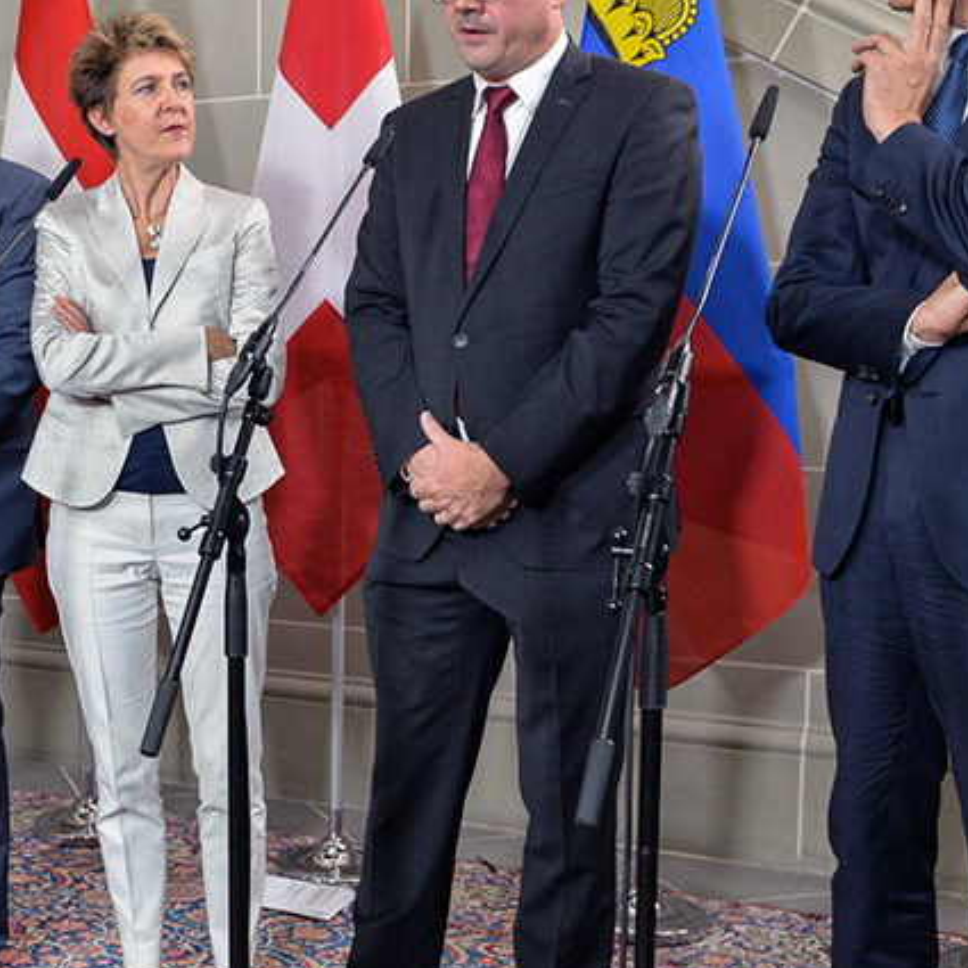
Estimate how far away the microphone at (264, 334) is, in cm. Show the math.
Edge pixels: (383, 122), (249, 415)
Actual size parallel to the image plane ≈ 41.3 cm
Size in the image = √((383 - 249)² + (415 - 122)²) = 322 px
Focal length ≈ 1760 px
Distance = focal length · actual size / size in the image = 1760 · 41.3 / 322 = 225.7 cm
